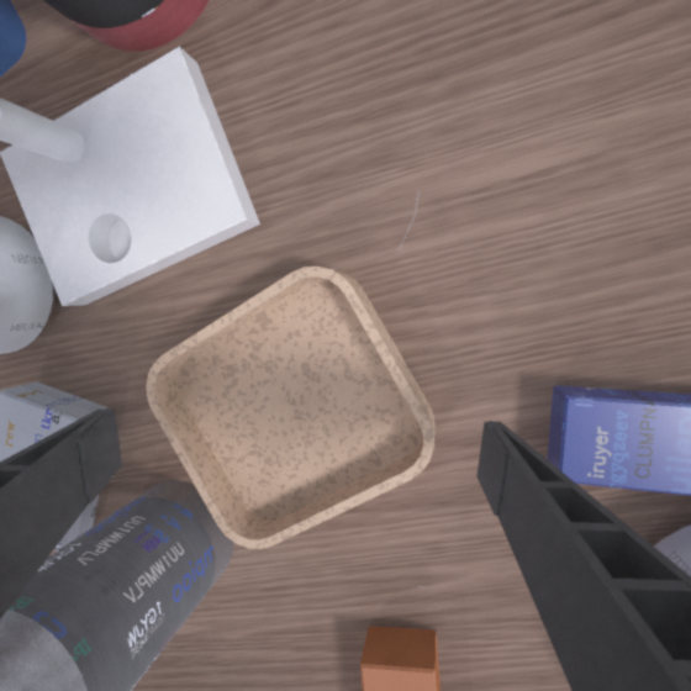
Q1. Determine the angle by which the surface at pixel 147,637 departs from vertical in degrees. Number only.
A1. 0

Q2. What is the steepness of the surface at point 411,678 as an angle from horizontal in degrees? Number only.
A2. 1

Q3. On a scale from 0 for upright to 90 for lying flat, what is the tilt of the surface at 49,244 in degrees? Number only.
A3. 90

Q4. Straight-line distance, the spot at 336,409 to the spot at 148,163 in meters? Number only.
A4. 0.103

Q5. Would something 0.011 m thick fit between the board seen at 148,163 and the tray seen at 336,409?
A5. yep

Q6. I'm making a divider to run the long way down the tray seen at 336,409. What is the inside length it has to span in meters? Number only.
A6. 0.075

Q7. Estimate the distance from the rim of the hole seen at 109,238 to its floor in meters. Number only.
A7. 0.011

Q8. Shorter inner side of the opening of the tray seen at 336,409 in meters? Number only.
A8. 0.067

